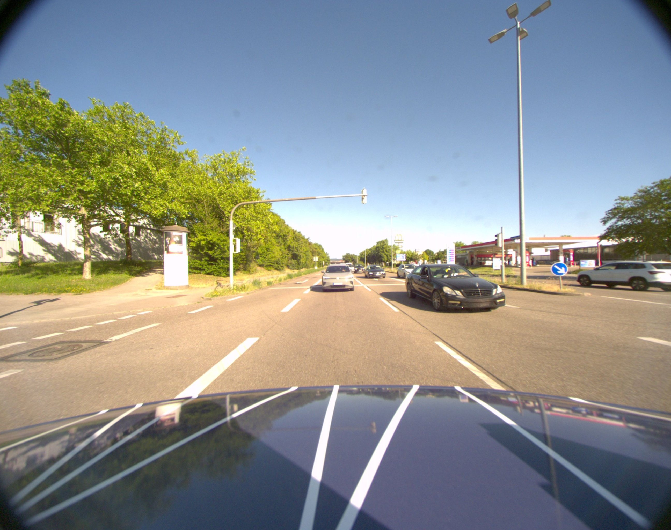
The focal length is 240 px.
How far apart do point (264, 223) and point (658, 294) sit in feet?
96.0

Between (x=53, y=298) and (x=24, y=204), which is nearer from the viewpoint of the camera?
(x=53, y=298)

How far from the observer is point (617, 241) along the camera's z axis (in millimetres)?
21049

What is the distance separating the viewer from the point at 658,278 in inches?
454

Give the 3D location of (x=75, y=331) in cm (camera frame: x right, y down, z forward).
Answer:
(-739, 182, 667)

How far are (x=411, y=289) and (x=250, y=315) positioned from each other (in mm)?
6338

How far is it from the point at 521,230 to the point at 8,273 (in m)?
36.1

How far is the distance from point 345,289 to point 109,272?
2087 cm

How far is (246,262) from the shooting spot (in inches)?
1088

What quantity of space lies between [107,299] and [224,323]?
993cm

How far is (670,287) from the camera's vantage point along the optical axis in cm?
1113

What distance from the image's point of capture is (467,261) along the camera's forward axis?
245ft

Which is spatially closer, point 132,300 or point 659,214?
point 132,300

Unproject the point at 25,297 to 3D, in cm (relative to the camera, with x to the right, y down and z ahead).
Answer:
(-1662, 162, 1257)

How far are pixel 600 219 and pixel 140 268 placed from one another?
46.8 m

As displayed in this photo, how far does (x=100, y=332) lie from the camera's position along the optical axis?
655 cm

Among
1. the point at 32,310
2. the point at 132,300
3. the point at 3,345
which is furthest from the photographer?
the point at 132,300

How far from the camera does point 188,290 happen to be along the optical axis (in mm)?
15696

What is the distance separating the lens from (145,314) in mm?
8851

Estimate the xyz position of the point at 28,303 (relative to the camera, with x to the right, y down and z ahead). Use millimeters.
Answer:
(-14354, 1671, 10986)

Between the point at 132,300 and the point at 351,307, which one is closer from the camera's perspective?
the point at 351,307

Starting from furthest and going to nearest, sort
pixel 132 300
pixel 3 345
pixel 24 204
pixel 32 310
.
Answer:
pixel 24 204 > pixel 132 300 > pixel 32 310 > pixel 3 345

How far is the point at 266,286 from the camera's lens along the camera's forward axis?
18300 millimetres
